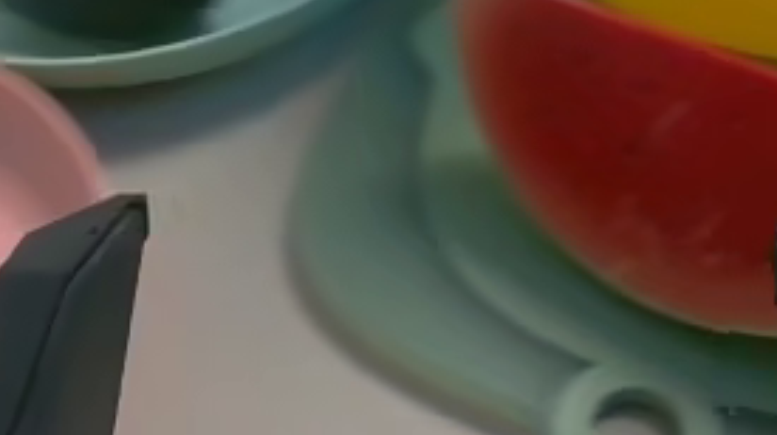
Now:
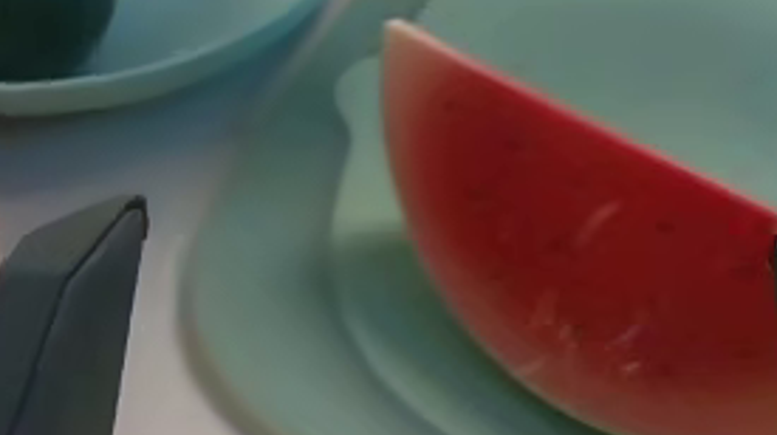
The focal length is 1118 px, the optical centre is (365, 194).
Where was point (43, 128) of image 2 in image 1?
[147, 95]
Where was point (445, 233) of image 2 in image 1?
[524, 148]
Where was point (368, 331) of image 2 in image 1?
[462, 251]
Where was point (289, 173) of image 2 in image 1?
[378, 115]
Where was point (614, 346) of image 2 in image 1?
[693, 238]
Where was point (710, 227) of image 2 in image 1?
[773, 112]
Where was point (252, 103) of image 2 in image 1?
[339, 54]
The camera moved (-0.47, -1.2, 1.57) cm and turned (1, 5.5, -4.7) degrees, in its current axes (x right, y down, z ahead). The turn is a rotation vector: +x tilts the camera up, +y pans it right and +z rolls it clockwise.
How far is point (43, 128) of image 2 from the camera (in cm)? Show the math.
In image 1: (147, 95)
Lens distortion: small
Corrected for the turn = (147, 95) rotated by (-1, -5.5, 4.7) degrees = (42, 90)
Parallax in y = 90 - 128 = -38 px
Pixels from centre = 90 - 194 = -104 px
Depth = (focal length * move down - pixels from centre * move ahead) / parallax = (1118 * (-1.2) - (-104) * 1.57) / (-38) = (-1341.6 - (-163.28)) / (-38) = -1178.32 / (-38) = 31.0 cm
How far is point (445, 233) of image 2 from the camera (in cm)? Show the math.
In image 1: (524, 148)
Lens distortion: small
Corrected for the turn = (524, 148) rotated by (-1, -5.5, 4.7) degrees = (418, 177)
Parallax in y = 177 - 233 = -56 px
Pixels from centre = 177 - 194 = -17 px
Depth = (focal length * move down - pixels from centre * move ahead) / parallax = (1118 * (-1.2) - (-17) * 1.57) / (-56) = (-1341.6 - (-26.69)) / (-56) = -1314.91 / (-56) = 23.5 cm
